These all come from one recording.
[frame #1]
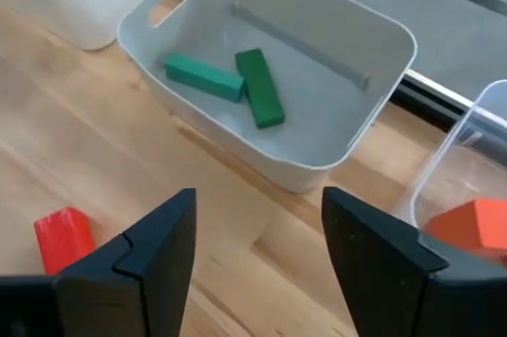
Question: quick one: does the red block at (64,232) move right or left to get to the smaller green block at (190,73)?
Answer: right

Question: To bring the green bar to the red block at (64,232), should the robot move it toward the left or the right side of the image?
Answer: left

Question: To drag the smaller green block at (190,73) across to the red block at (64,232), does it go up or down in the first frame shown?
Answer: down

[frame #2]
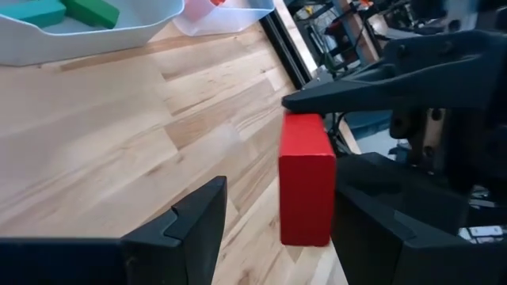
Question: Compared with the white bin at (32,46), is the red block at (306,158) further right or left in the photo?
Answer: right

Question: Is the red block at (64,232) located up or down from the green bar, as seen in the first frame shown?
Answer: down

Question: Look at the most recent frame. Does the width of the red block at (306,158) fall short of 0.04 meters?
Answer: yes

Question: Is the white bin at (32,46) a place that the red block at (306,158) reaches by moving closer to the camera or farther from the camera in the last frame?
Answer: farther

